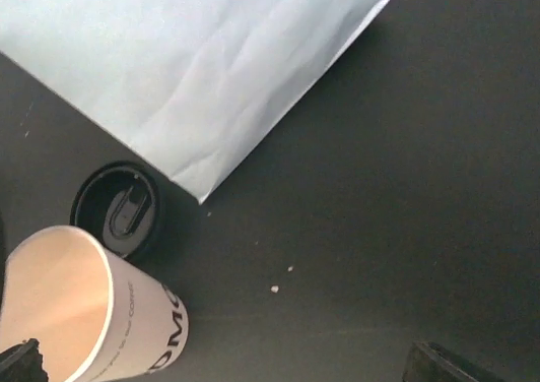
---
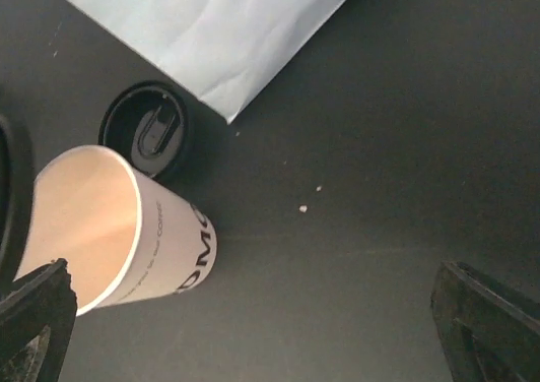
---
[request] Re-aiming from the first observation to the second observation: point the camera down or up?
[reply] down
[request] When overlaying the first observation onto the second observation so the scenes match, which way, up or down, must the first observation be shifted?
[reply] up
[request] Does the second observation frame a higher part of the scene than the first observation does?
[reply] no
